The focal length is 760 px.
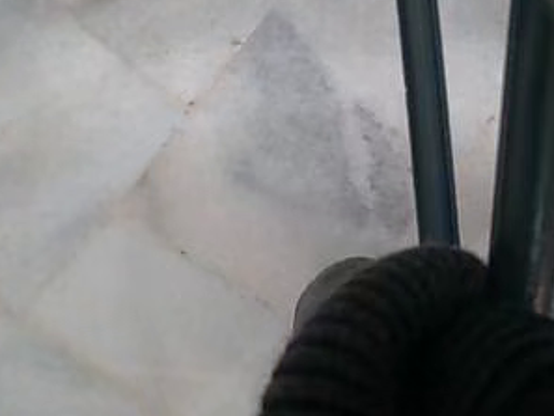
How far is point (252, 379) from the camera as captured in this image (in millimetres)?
731

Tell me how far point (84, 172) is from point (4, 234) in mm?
103

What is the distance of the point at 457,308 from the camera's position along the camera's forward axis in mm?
63

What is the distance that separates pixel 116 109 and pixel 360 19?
26.1 cm

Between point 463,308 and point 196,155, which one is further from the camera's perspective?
point 196,155

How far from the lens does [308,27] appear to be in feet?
2.52

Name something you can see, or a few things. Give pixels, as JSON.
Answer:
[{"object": "hanger rods", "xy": [413, 45]}]

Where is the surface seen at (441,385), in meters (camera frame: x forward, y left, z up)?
(0.060, -0.013, -0.015)

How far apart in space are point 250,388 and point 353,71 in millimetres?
326

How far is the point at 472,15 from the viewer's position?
28.69 inches

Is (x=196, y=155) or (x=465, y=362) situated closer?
(x=465, y=362)

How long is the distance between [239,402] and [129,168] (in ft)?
0.84

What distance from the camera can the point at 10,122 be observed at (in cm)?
81.8

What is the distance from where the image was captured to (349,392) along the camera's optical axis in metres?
0.06

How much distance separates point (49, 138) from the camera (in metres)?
0.81

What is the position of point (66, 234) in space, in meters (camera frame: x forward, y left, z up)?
(0.787, 0.208, -0.028)

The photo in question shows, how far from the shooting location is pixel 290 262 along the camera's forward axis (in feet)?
2.43
